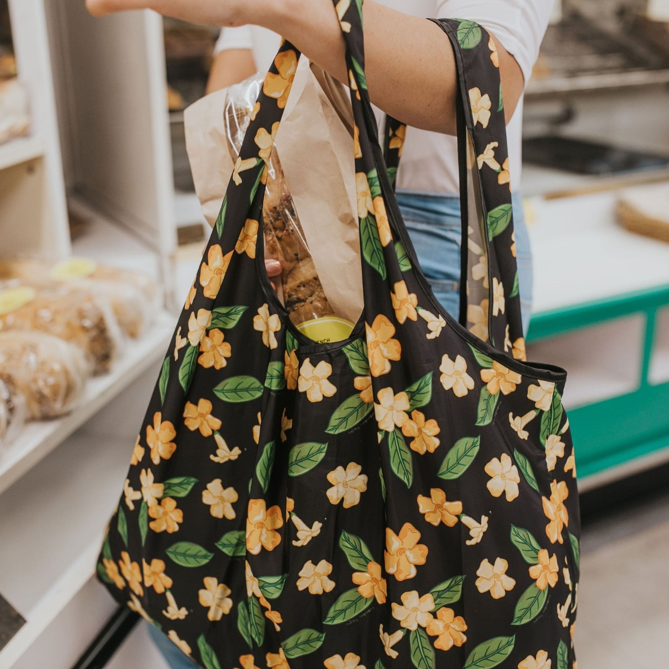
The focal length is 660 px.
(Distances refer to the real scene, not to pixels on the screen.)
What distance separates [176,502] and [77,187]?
4.73 feet

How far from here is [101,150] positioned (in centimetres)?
162

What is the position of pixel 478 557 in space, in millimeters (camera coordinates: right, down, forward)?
(129, 199, 588)

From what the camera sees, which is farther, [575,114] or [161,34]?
[575,114]

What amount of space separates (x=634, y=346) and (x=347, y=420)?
129 cm

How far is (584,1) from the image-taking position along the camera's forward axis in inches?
88.5

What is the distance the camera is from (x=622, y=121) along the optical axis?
244cm

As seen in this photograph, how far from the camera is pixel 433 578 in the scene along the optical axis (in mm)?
591

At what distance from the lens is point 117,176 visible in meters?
1.56

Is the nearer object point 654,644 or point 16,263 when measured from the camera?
point 16,263

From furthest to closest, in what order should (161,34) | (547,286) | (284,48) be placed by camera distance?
1. (547,286)
2. (161,34)
3. (284,48)

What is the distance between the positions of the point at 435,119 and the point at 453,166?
21 cm

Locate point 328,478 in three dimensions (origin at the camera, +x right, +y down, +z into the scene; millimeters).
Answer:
(-5, 129, 593)

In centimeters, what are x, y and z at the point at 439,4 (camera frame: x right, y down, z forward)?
(10, -33, 65)

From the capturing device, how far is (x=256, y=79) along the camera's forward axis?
0.72 m

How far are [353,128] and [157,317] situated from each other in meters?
0.73

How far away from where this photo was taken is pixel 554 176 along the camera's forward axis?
2098 mm

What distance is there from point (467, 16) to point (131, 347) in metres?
0.77

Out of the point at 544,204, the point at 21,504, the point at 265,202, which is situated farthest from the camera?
the point at 544,204

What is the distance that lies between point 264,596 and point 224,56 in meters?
0.75

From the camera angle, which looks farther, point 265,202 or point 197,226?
point 197,226

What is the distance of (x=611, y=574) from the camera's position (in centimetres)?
158

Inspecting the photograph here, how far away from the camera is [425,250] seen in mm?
806
